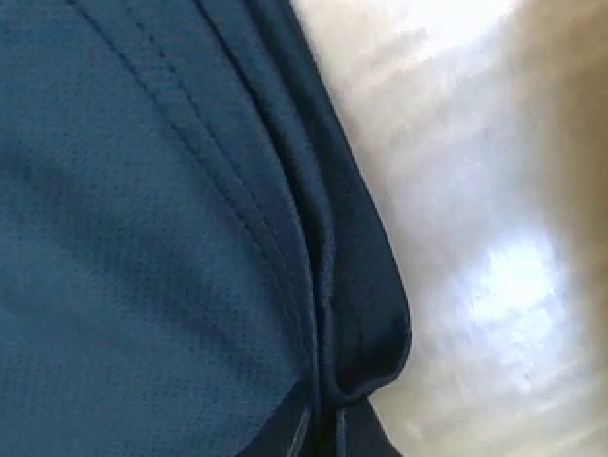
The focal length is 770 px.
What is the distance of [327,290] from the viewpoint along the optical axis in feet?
0.474

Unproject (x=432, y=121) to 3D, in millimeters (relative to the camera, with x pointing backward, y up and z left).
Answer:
(-139, 19, -23)

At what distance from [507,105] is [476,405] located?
0.196 feet

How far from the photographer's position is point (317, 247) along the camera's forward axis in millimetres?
143

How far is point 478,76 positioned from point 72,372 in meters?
0.097

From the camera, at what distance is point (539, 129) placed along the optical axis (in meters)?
0.138

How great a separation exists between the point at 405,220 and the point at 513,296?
0.026 metres

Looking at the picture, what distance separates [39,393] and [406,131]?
0.294 feet

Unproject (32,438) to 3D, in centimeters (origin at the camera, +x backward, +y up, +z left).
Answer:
(-15.8, -4.3, 5.6)

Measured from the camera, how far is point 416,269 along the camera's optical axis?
0.146m

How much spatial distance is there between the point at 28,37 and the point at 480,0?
80mm

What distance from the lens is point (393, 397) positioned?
152mm

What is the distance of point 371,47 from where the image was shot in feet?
0.449

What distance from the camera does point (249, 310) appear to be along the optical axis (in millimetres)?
147

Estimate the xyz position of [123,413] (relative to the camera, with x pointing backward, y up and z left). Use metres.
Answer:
(-0.155, -0.038, 0.037)

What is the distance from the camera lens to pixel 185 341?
150 millimetres

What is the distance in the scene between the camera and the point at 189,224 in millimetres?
144

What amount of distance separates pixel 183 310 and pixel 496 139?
67 mm
